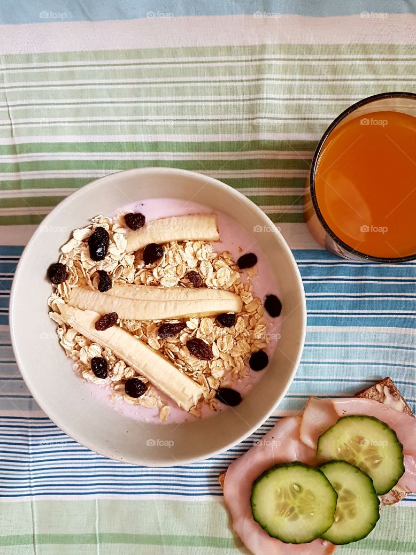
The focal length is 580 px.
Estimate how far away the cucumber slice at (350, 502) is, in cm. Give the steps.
Opposite edges: (342, 461), (342, 545)
Actual size ≈ 5.0 cm
Size in the image = 545 − 461 = 84 px
Distance = focal length × actual size / size in the image = 580 × 5.0 / 84 = 34.5 cm
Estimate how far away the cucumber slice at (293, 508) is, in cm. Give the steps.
Opposite edges: (250, 503), (336, 503)
Actual size ≈ 5.1 cm
Size in the image = 336 − 250 = 86 px
Distance = focal length × actual size / size in the image = 580 × 5.1 / 86 = 34.4 cm
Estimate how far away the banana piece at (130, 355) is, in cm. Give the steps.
Opposite edges: (58, 303), (196, 405)
Actual size ≈ 9.7 cm
Size in the image = √((196 − 58)² + (405 − 303)²) = 172 px
Distance = focal length × actual size / size in the image = 580 × 9.7 / 172 = 32.7 cm
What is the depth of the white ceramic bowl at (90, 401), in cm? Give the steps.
Opposite edges: (159, 168), (159, 467)
Actual size ≈ 16.6 cm
Size in the image = 467 − 168 = 299 px
Distance = focal length × actual size / size in the image = 580 × 16.6 / 299 = 32.2 cm
